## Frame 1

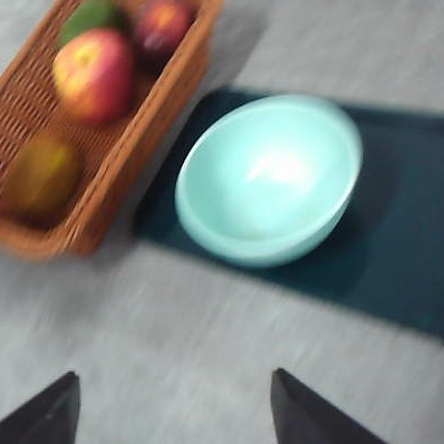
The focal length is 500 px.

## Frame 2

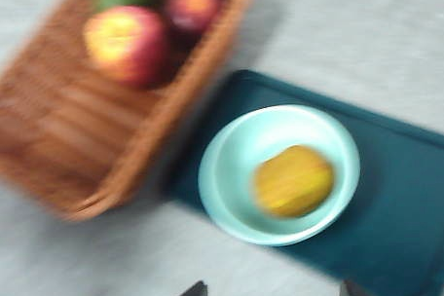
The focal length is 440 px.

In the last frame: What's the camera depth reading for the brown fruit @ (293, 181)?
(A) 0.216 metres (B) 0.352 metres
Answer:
B
